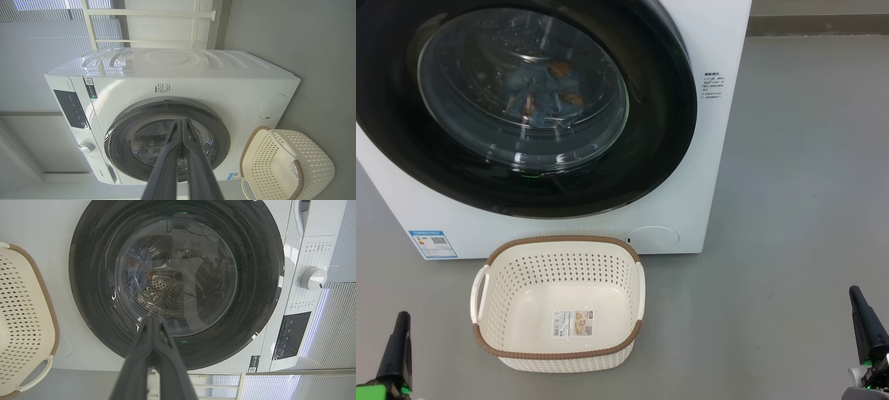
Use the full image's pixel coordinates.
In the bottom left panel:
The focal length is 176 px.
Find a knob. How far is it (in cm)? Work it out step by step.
Pixel: (312, 278)
Endpoints: (302, 274), (324, 282)
Apparent span = √((324 − 302)² + (282 − 274)²) = 23 px
Actual span ≈ 4.6 cm
Distance from the camera = focal length × actual span / apparent span = 176 × 4.6 / 23 = 35.2 cm
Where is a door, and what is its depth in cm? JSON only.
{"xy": [90, 272], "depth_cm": 36.8}
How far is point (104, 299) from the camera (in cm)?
39.6
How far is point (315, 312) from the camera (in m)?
0.402
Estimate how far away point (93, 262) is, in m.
0.361
